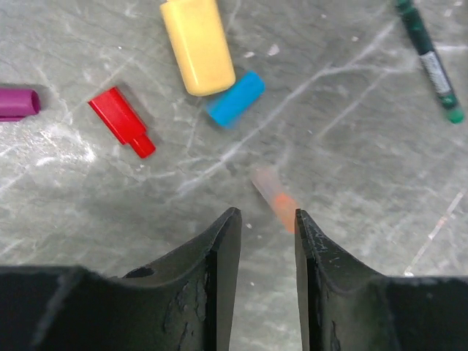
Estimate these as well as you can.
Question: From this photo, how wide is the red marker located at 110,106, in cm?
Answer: Maybe 1.3 centimeters.

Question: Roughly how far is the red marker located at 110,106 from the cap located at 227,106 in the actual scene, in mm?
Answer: Best guess: 52 millimeters.

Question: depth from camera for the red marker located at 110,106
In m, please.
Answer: The red marker located at 110,106 sits about 0.138 meters away.

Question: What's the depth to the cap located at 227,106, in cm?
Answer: 15.6 centimeters from the camera.

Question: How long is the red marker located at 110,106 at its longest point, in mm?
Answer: It comes to about 33 millimeters.

